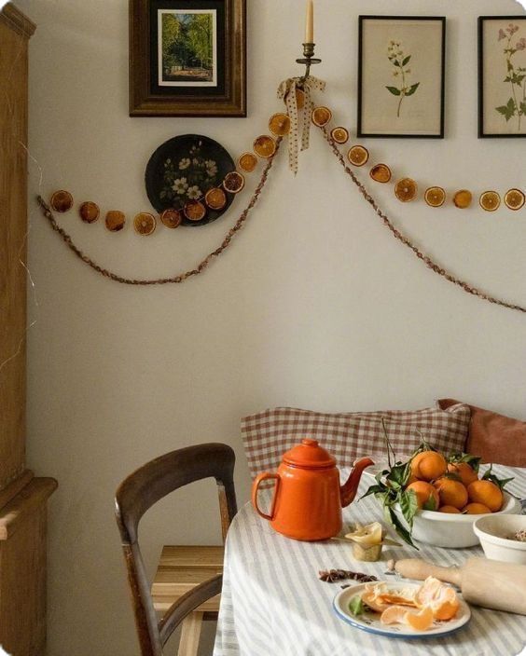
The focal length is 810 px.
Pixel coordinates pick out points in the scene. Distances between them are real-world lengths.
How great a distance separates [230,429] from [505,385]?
90 centimetres

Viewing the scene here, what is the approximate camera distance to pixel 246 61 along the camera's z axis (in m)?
2.53

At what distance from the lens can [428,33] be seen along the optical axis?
2.54 m

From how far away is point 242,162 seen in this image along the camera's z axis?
8.34ft

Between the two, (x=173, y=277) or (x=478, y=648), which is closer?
(x=478, y=648)

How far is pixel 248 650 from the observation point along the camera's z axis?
135cm

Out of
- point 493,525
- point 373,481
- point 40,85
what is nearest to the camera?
point 493,525

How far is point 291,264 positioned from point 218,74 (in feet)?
2.08

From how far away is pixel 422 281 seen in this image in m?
2.60

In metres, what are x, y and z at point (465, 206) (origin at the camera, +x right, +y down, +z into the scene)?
(0.64, -0.38, 2.55)

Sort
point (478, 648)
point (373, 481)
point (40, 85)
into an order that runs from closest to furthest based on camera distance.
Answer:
1. point (478, 648)
2. point (373, 481)
3. point (40, 85)

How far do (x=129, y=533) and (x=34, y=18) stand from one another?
1.77 m

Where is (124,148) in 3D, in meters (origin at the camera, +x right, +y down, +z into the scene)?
(-0.44, -0.57, 2.55)

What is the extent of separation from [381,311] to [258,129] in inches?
27.6

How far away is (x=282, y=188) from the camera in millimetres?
2566

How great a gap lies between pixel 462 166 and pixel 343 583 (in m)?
1.63

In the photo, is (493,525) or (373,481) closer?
(493,525)

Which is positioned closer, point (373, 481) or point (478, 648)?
point (478, 648)

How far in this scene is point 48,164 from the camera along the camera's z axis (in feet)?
8.39

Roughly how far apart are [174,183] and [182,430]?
792 millimetres

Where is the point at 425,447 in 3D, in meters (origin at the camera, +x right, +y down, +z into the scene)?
(0.32, 0.24, 1.59)

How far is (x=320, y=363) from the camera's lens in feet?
8.55

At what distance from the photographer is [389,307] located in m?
2.60
